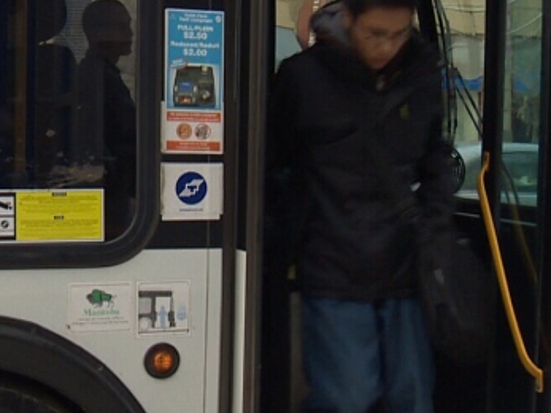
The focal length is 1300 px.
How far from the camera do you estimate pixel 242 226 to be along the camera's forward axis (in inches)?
149

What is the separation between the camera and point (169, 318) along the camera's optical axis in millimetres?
3547

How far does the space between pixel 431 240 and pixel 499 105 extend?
0.63 metres

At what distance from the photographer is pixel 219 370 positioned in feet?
11.8

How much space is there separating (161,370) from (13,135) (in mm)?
753

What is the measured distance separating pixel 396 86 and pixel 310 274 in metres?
0.66

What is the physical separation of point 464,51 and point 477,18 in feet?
0.57

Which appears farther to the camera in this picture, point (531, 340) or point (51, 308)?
point (531, 340)

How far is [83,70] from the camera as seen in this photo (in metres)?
3.47

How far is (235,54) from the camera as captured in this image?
3585mm

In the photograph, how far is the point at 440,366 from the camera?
4.77 metres

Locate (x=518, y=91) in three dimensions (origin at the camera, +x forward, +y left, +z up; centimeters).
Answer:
(435, -80, 38)

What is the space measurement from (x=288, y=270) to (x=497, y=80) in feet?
3.13

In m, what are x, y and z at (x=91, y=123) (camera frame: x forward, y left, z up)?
(3.48, 0.50, 0.22)

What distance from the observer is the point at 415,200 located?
4.22m

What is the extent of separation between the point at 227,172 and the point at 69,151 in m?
0.44

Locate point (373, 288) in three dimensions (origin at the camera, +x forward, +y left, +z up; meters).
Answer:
(4.19, -0.31, -0.26)

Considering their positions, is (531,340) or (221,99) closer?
(221,99)

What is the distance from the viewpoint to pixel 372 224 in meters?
4.16

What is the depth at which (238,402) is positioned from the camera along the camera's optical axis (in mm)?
3624
